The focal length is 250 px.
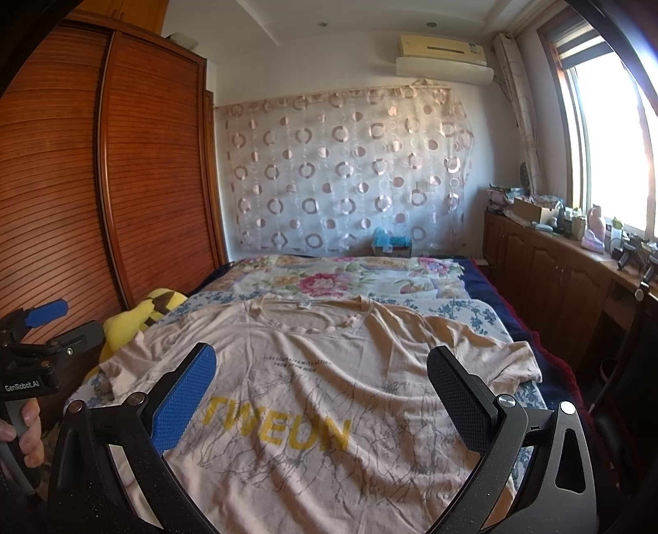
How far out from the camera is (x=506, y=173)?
1708mm

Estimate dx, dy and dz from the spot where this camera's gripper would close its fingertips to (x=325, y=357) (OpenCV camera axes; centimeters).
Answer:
(0.4, 8.2, 21.0)

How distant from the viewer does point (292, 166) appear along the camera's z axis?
2.05 meters

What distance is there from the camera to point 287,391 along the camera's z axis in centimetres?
28.3

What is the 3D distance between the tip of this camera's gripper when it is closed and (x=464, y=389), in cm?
7.6

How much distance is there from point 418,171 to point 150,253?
6.448ft

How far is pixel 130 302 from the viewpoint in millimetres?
788

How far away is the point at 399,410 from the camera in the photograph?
23.7cm

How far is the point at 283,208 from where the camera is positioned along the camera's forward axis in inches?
86.30

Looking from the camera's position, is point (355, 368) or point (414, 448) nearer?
point (414, 448)

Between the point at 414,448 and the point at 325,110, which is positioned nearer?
the point at 414,448

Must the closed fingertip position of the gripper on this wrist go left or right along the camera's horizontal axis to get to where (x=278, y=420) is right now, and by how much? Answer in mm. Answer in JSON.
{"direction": "left", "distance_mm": 50}

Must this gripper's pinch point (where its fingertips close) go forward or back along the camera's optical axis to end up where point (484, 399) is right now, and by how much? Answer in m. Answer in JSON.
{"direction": "back", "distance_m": 0.067}

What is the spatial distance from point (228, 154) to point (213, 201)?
1008mm

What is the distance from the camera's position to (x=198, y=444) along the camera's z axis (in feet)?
0.66

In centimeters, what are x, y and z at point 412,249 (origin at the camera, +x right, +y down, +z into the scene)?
(77.4, -19.7, 207.8)

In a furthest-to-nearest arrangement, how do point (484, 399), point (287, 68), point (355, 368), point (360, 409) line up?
point (287, 68)
point (355, 368)
point (360, 409)
point (484, 399)

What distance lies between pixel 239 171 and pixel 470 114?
2155 millimetres

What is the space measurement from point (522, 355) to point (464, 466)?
0.640ft

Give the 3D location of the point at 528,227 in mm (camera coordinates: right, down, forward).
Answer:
(1336, -290, 1221)

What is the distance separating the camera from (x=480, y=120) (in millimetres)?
1596

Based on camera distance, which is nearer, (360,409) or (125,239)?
(360,409)

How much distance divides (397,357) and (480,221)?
6.993 feet

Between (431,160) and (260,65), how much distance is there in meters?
1.82

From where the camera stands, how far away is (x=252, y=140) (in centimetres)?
200.9

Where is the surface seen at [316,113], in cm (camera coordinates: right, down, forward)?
(-4.5, -134.4, 184.7)

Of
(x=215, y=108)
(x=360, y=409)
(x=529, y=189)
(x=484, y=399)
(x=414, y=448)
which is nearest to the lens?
(x=484, y=399)
